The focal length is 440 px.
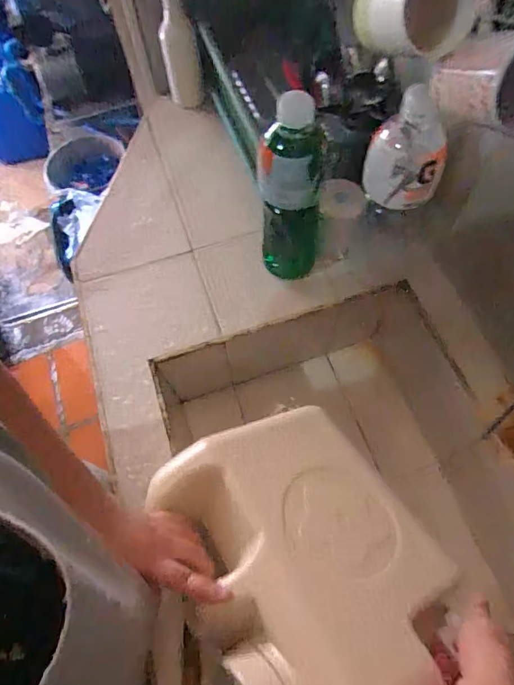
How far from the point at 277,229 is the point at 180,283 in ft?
0.682

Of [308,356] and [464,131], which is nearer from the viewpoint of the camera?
[464,131]

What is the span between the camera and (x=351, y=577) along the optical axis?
0.408 m

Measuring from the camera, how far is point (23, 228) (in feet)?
6.892

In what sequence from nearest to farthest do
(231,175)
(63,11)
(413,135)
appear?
(413,135) → (231,175) → (63,11)

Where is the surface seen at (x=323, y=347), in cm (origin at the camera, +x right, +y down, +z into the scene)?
(13.5, 1.1, 88.8)

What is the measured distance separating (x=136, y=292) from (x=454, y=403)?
585 mm

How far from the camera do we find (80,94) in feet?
5.393

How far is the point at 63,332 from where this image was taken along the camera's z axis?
1607 millimetres

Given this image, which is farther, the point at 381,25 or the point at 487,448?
the point at 487,448

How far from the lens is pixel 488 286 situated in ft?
2.163

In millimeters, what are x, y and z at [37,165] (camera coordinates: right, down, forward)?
(-1012, -817, 2022)

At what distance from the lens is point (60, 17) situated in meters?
1.428

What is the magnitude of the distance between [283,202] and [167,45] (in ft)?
1.756

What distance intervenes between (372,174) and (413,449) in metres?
0.496

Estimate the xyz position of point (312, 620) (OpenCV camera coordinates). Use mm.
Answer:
(51, 254, 401)

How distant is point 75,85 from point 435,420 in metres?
1.698

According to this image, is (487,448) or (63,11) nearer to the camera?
(487,448)

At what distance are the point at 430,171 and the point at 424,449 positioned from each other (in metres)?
0.494

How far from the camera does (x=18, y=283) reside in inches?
72.47

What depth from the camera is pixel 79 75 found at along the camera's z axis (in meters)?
1.579

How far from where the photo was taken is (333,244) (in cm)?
73.5

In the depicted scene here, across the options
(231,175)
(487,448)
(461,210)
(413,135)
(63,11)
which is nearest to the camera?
(413,135)
